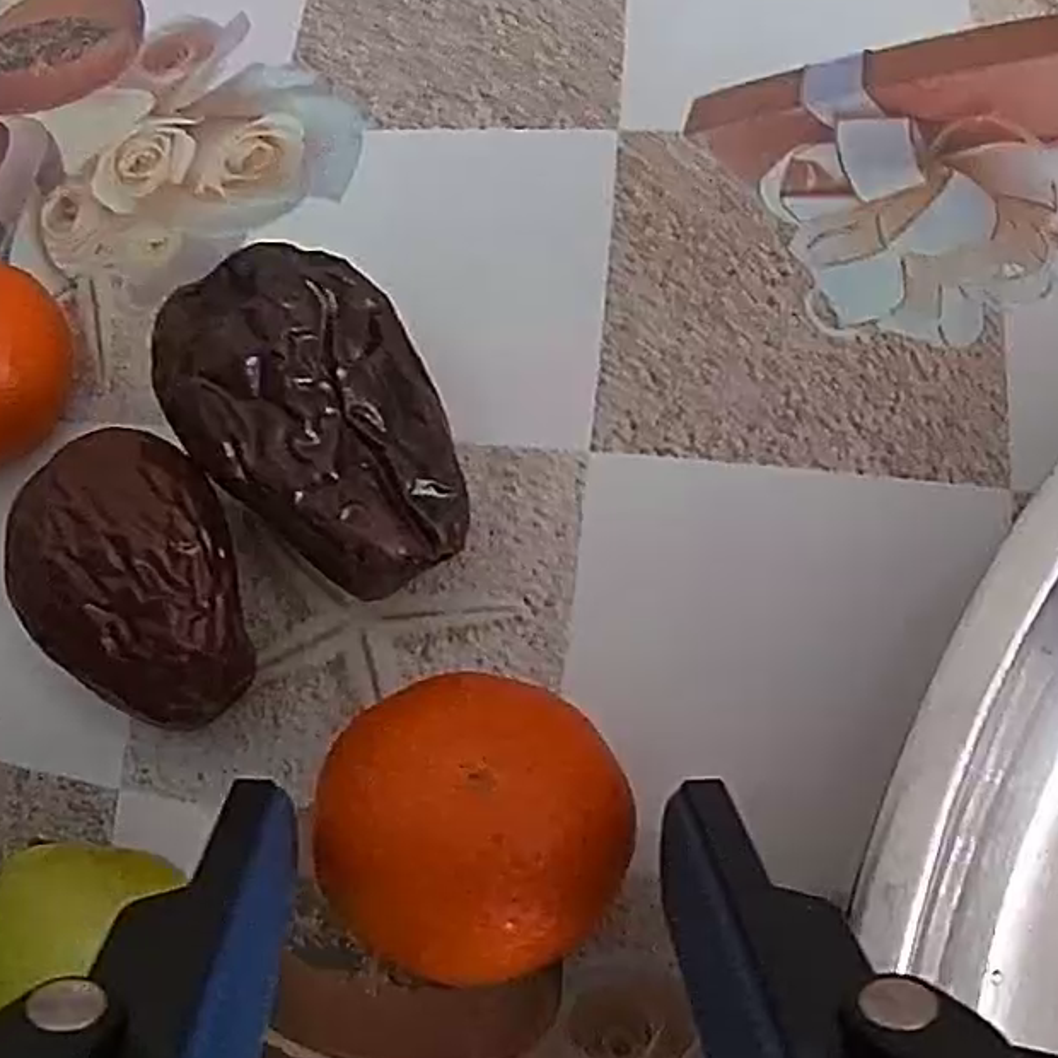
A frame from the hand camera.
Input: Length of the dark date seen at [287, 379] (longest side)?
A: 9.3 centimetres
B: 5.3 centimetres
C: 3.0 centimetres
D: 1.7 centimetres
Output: B
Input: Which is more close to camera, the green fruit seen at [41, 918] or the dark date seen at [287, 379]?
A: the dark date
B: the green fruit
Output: B
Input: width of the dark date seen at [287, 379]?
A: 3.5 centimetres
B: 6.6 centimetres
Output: A
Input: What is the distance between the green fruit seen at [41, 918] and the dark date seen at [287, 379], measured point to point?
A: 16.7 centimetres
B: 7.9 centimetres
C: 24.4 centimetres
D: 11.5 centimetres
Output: B
